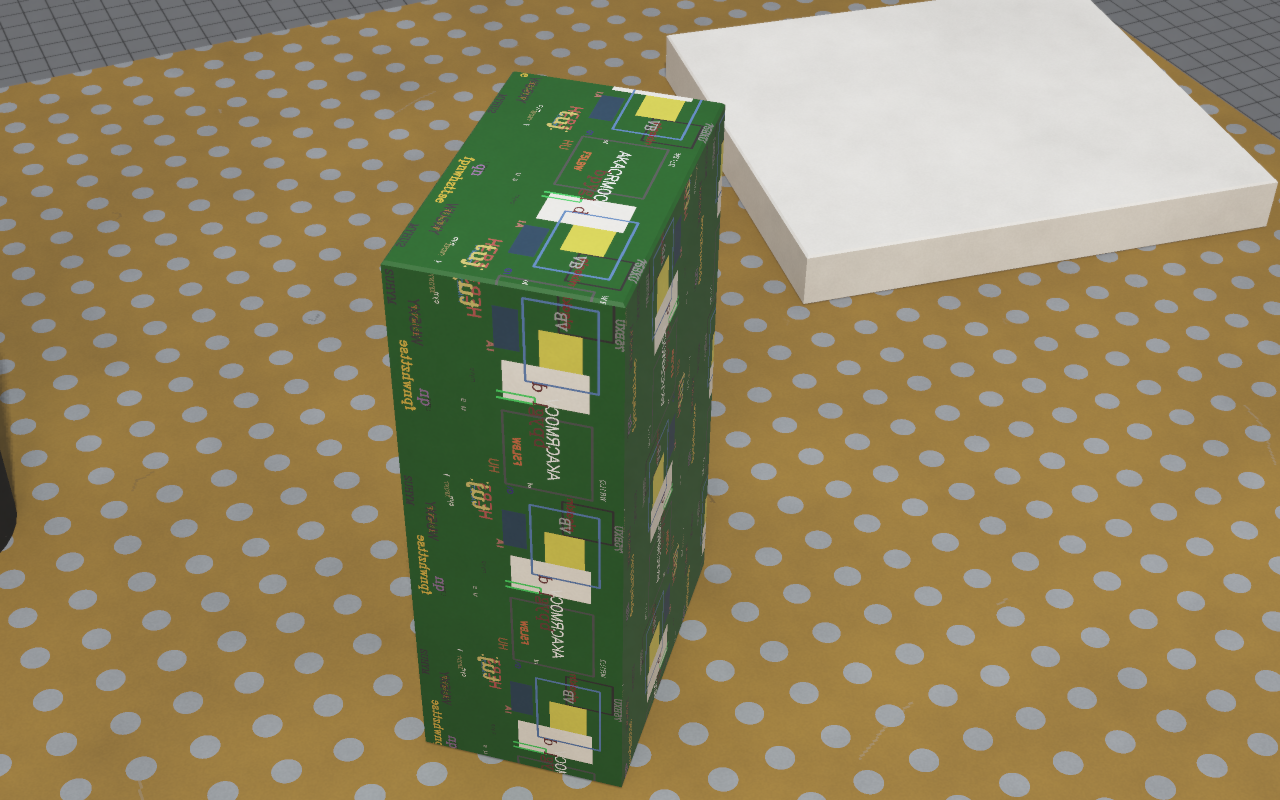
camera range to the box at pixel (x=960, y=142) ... 75.4 cm
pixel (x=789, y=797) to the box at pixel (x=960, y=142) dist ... 33.1 cm
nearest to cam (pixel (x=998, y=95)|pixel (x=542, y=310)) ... pixel (x=542, y=310)
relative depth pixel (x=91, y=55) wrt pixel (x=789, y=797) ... 162.9 cm
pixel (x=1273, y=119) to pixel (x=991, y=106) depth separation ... 129.1 cm
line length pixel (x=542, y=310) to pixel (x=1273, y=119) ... 182.6 cm
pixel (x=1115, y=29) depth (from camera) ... 83.1 cm
